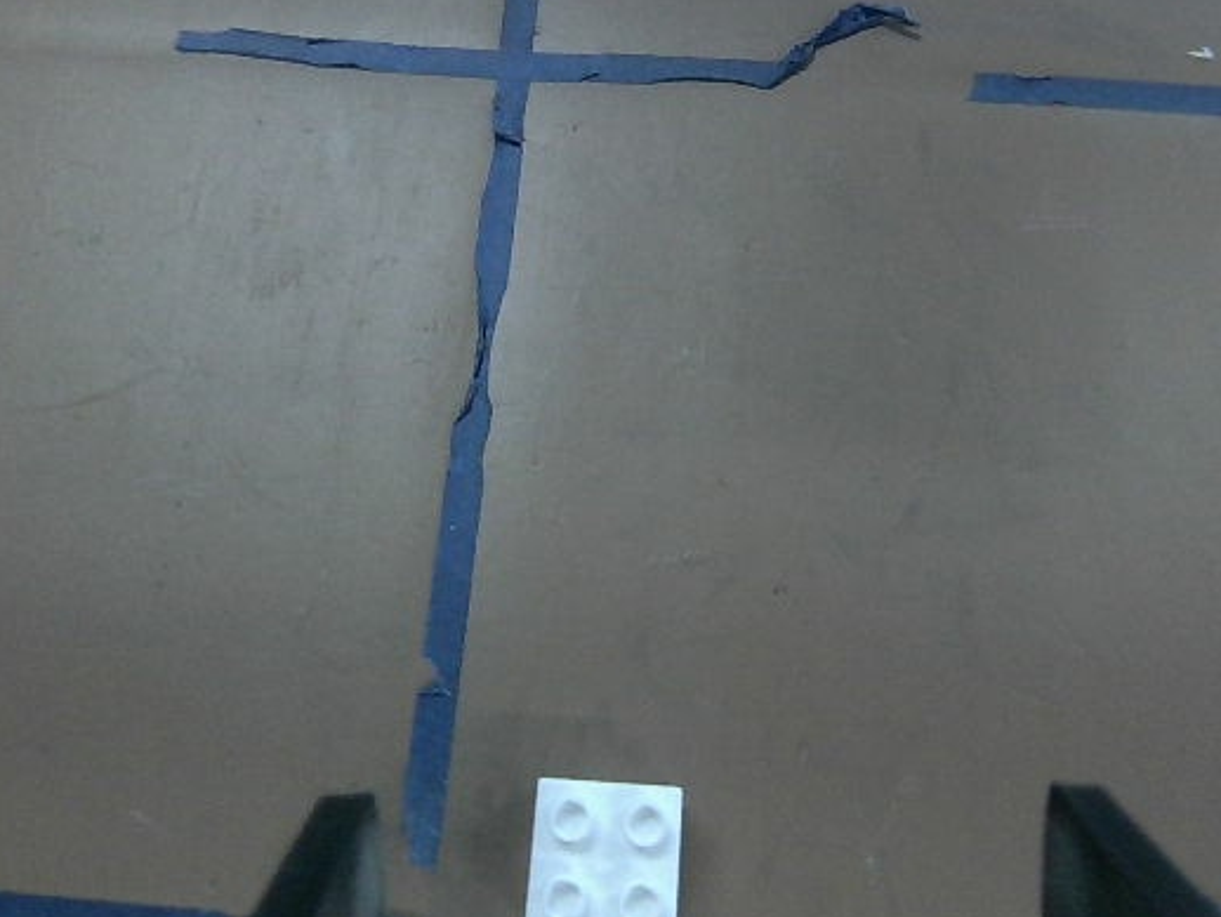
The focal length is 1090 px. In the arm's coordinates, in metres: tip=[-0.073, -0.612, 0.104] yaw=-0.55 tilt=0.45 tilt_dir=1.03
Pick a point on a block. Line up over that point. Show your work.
Block: pixel (606, 840)
Where the gripper would land: (686, 826)
Offset right in the picture ≈ -0.017 m
Offset up in the picture ≈ -0.002 m
Picture right, in the arm's axes = (cos(yaw), sin(yaw)) = (cos(-0.55), sin(-0.55)) = (0.853, -0.523)
Picture up, in the arm's axes = (-sin(yaw), cos(yaw)) = (0.523, 0.853)
Move = offset right × picture right + offset up × picture up = -0.017 × (0.853, -0.523) + (-0.002) × (0.523, 0.853) = (-0.016, 0.007) m
Target = tip + move = (-0.073, -0.612) + (-0.016, 0.007) = (-0.089, -0.605) m
Length of the move = √((-0.016)² + 0.007²) = 0.017 m
Lined up already (within 0.02 m)? 0.017 < 0.02, so yes
